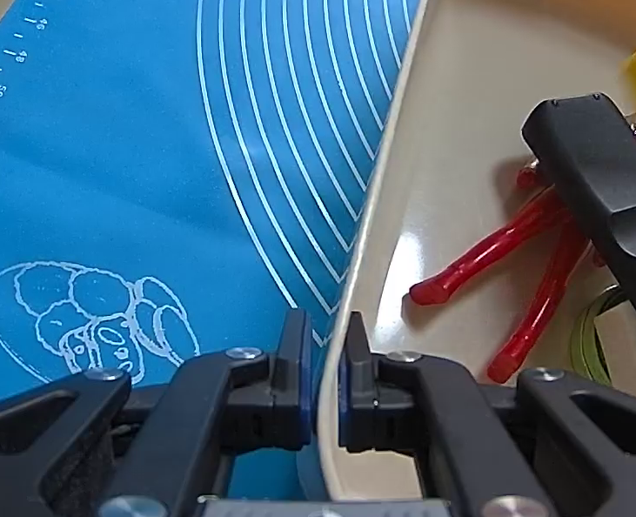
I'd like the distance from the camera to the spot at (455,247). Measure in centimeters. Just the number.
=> 25.5
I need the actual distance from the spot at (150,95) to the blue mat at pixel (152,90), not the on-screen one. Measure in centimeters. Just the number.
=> 0.3
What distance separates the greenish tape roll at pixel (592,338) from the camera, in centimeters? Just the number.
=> 23.2
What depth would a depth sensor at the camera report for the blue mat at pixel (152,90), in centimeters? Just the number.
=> 26.5
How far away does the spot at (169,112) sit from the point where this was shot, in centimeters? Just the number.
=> 26.2
